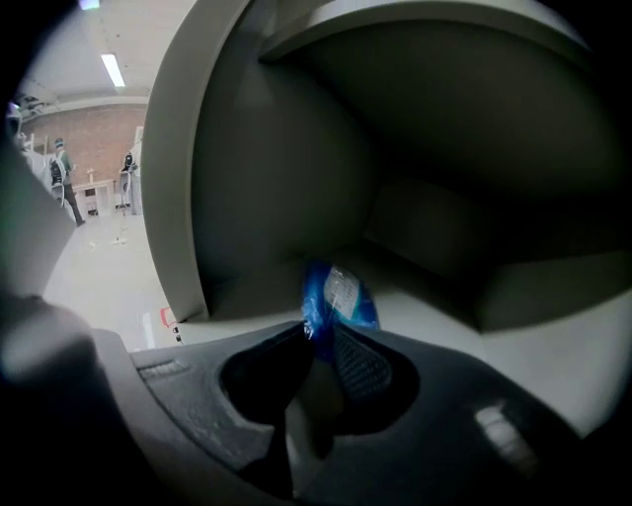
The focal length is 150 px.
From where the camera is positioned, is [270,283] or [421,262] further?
[421,262]

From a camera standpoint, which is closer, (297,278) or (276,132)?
(276,132)

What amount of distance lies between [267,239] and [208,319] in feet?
0.301

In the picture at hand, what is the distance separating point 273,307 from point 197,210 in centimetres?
10.1

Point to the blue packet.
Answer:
[341, 295]

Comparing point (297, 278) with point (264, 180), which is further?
point (297, 278)

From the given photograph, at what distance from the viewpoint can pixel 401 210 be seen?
33.8 centimetres

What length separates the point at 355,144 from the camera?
0.186 metres

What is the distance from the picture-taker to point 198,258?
0.104m

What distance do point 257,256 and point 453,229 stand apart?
1.294ft

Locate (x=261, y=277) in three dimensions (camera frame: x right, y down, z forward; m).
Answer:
(-0.063, 0.030, 0.158)

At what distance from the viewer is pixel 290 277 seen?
0.173 m

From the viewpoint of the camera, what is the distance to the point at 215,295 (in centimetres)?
11.8

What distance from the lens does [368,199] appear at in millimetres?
319

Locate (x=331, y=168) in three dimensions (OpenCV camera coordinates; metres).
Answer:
(0.017, -0.102, 0.174)

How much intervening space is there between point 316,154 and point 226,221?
0.371ft

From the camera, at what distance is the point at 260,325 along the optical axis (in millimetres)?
109

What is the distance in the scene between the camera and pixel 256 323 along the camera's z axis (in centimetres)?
10.9

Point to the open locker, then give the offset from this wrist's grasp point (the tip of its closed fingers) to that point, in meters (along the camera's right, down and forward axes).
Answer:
(268, 178), offset (-0.036, -0.115, 0.012)
